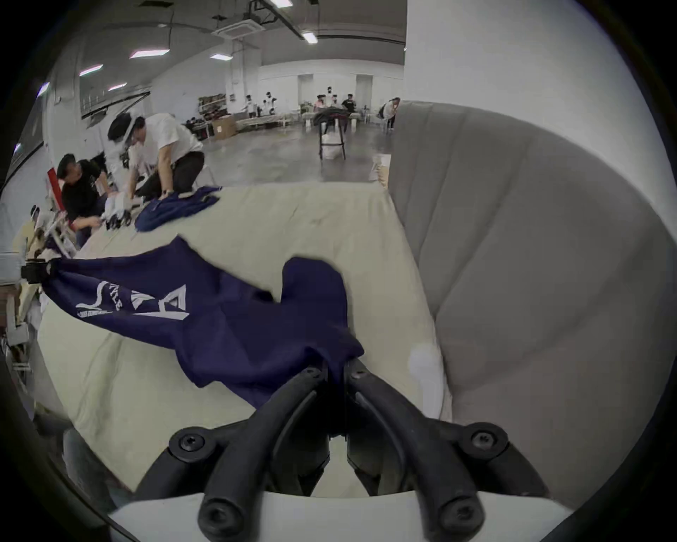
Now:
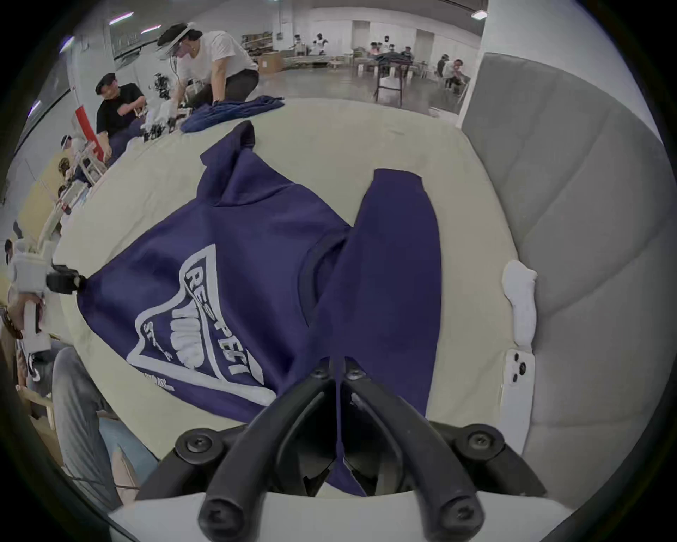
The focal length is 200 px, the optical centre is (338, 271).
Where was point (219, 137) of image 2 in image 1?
[167, 241]
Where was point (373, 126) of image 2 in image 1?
[295, 217]
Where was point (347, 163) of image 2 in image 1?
[266, 272]
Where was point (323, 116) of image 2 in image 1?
[253, 211]
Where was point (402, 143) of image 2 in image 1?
[319, 232]
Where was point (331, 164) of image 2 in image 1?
[252, 275]
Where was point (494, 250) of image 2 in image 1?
[403, 331]
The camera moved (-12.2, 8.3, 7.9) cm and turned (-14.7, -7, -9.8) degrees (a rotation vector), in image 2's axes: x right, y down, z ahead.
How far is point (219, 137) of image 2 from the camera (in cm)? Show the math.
Same point in image 1: (167, 241)
Lens distortion: too large to triangulate
Estimated depth: about 46.5 cm
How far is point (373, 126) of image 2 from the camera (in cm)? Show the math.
Same point in image 1: (295, 217)
Lens distortion: too large to triangulate
Estimated depth: about 48.5 cm
